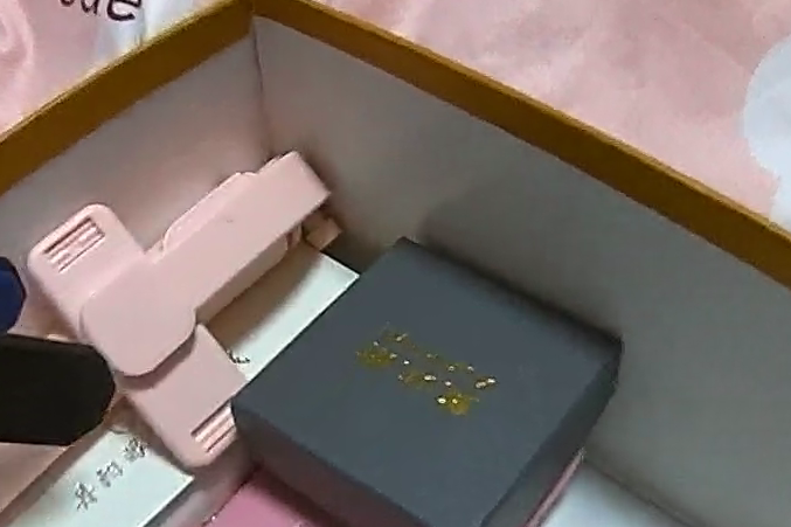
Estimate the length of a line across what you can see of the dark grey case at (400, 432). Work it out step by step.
Actual size ≈ 7.6 cm
Opposite edges: (337, 521), (506, 286)
Size in pixels = √((506 - 337)² + (521 - 286)²) = 289 px
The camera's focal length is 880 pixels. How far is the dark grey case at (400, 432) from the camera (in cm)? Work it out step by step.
Distance = focal length · actual size / size in pixels = 880 · 7.6 / 289 = 23.1 cm
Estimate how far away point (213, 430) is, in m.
0.226
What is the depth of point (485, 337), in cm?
22.4
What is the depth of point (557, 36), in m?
0.295
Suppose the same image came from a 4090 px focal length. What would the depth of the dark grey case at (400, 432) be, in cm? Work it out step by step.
Distance = focal length · actual size / size in pixels = 4090 · 7.6 / 289 = 107.6 cm
